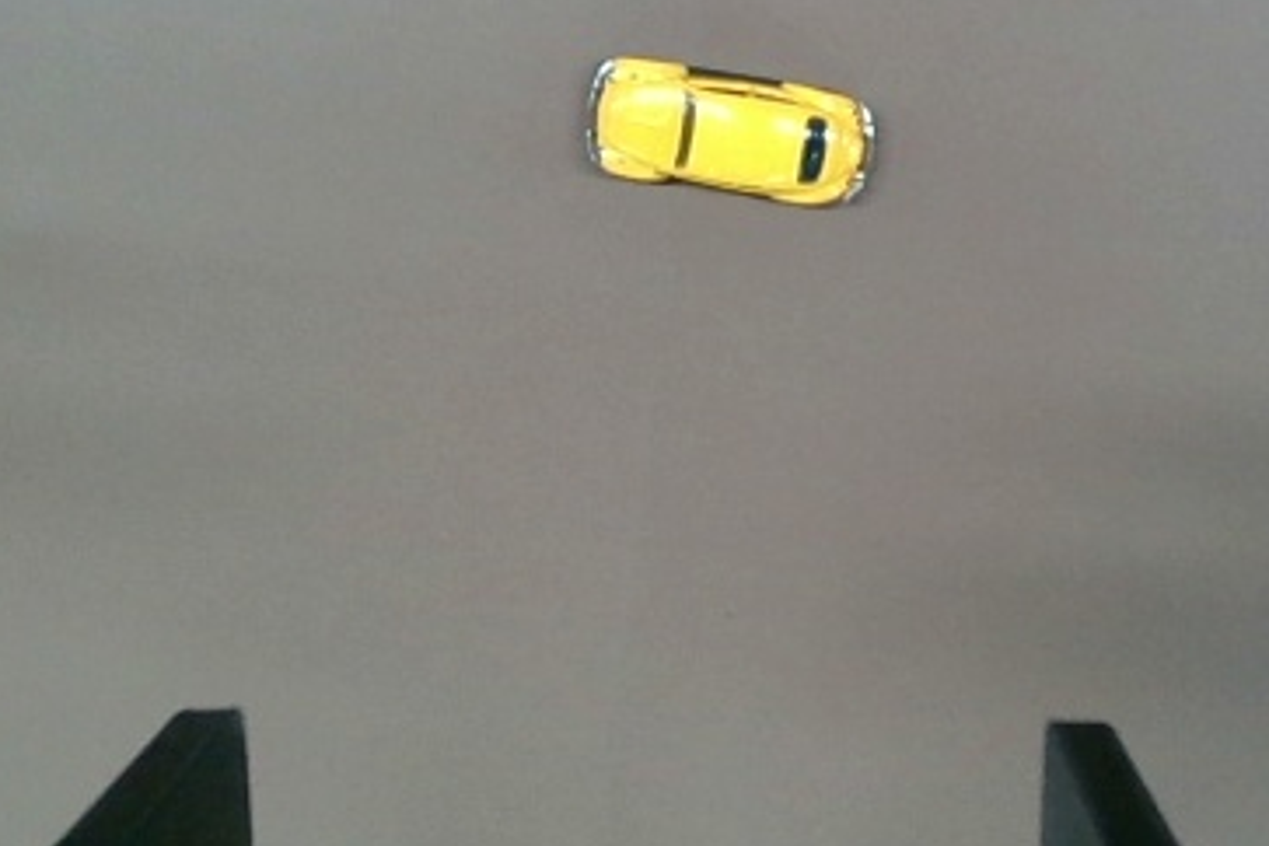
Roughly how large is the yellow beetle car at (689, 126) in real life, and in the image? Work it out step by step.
Real size ≈ 11.1 cm
Edge pixels: (589, 111), (869, 153)
Size in the image = √((869 − 589)² + (153 − 111)²) = 283 px
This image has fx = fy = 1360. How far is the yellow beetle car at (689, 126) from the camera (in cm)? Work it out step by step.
Depth = focal length × real size / size in the image = 1360 × 11.1 / 283 = 53.3 cm
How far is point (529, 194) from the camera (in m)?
0.563
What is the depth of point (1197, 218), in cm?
55.1
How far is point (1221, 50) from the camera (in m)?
0.540
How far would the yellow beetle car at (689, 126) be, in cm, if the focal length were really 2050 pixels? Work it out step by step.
Depth = focal length × real size / size in the image = 2050 × 11.1 / 283 = 80.4 cm
